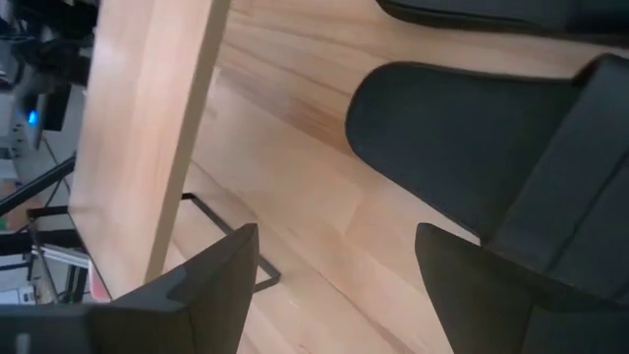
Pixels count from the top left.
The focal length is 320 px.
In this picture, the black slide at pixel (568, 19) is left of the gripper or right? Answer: right
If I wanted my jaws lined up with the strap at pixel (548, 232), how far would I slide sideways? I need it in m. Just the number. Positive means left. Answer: -0.097
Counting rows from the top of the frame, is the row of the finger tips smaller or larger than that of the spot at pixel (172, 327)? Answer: smaller
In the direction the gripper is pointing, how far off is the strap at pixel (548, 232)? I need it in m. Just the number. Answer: 0.032
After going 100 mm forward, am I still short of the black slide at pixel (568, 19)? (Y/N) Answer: N
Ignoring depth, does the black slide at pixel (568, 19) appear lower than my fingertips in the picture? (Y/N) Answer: N
